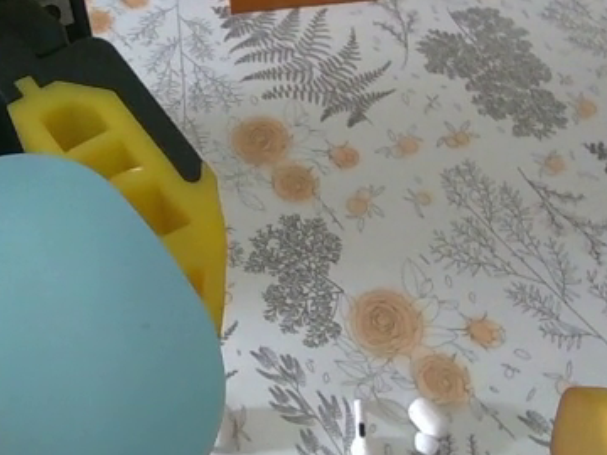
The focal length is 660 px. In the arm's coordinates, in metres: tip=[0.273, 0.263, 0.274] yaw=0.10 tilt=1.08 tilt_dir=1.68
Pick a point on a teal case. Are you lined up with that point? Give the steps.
Teal case: at (46, 344)
Spot straight below the gripper: (244, 425)
Error right in the picture ≈ -0.026 m
Error up in the picture ≈ 0.009 m
Picture right, in the arm's axes = (cos(yaw), sin(yaw)) = (cos(0.10), sin(0.10)) = (0.995, 0.100)
Picture up, in the arm's axes = (-sin(yaw), cos(yaw)) = (-0.100, 0.995)
Move = error right * picture right + error up * picture up = -0.026 * (0.995, 0.100) + 0.009 * (-0.100, 0.995) = (-0.027, 0.006) m
Goal = tip + move = (0.273, 0.263) + (-0.027, 0.006) = (0.246, 0.269) m
Length of the move = sqrt((-0.027)^2 + 0.006^2) = 0.028 m
Lined up (within 0.02 m)? 0.028 >= 0.02, so no
